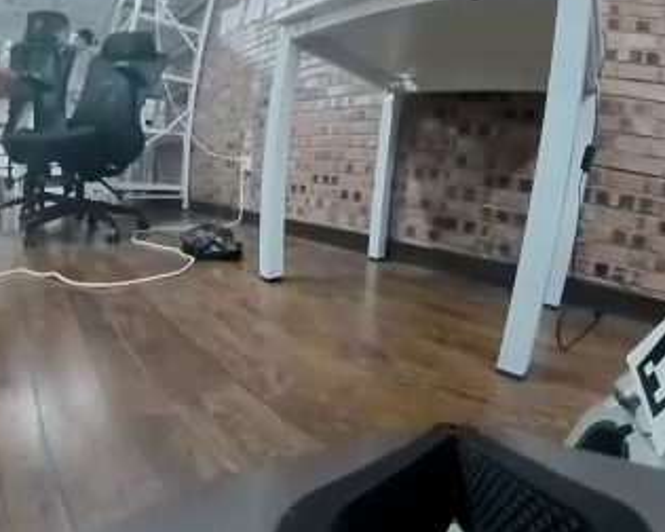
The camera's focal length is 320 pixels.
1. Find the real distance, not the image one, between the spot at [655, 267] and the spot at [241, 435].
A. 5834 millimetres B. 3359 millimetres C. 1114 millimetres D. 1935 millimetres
C
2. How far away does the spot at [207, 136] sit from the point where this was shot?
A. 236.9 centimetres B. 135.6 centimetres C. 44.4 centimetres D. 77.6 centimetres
A
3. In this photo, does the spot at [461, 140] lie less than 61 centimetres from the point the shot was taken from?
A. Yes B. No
B
